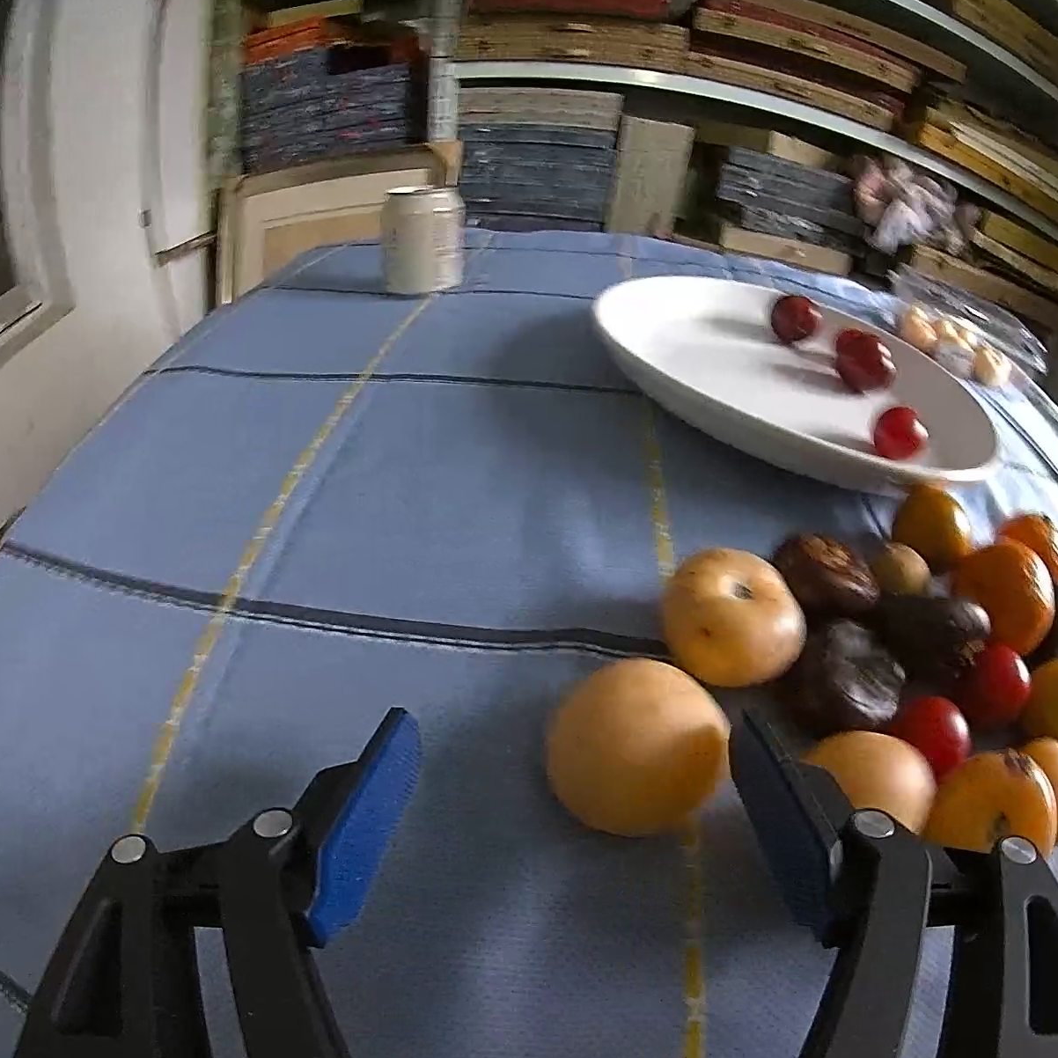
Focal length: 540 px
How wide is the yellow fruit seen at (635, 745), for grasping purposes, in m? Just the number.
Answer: 0.043
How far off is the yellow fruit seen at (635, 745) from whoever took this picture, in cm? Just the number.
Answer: 11.5
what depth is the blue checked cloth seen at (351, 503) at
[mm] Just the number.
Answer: 202
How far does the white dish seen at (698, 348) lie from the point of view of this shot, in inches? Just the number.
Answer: 12.6
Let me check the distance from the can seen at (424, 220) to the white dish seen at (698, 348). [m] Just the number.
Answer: 0.223
